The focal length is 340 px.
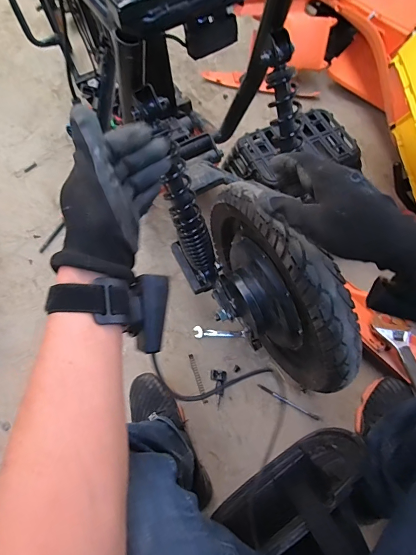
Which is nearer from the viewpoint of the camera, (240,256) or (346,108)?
(240,256)

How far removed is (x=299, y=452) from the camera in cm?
65.8

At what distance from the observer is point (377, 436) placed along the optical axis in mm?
549

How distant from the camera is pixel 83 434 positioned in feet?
0.67

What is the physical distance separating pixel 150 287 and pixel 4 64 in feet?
4.32

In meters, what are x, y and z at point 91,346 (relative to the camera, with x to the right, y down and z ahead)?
(-0.081, 0.048, 0.232)

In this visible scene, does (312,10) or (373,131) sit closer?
(373,131)

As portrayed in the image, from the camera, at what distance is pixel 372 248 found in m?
0.30

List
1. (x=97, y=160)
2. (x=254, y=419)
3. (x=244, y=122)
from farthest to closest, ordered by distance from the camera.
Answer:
(x=244, y=122) > (x=254, y=419) > (x=97, y=160)

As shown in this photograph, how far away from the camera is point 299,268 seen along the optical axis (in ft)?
1.40

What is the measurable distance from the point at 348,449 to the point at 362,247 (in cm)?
43.2

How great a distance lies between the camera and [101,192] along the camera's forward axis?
25.4 cm

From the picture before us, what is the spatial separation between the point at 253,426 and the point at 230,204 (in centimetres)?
46.9

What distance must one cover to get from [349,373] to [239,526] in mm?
359

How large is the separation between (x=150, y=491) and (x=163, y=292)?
0.530 ft

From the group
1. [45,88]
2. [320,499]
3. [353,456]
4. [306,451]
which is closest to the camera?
[320,499]

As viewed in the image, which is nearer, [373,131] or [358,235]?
[358,235]

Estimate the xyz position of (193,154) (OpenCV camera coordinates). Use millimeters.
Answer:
(-30, -251, 702)

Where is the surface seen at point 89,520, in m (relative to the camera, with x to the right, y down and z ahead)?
(-0.067, 0.138, 0.186)

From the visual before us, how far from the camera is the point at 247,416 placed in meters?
0.72

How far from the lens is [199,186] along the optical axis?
0.68m

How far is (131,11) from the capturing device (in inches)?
12.80

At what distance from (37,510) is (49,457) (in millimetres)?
26
